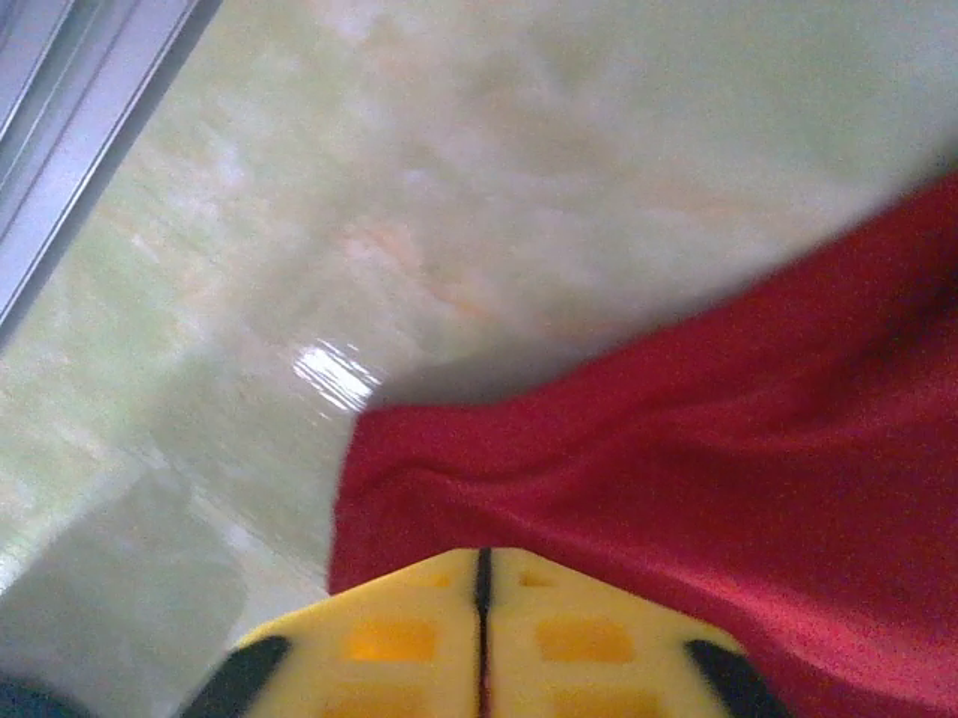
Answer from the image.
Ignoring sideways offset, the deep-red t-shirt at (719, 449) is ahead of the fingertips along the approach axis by 3.9 cm.
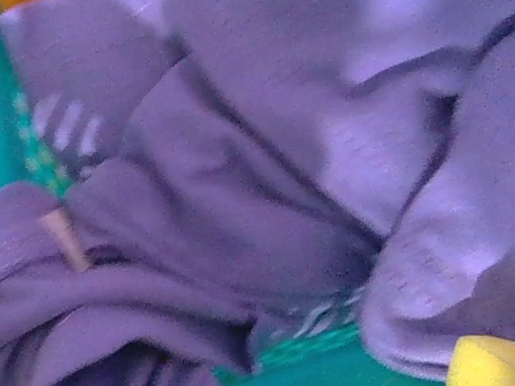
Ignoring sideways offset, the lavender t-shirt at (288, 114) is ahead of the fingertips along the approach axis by 5.1 cm.
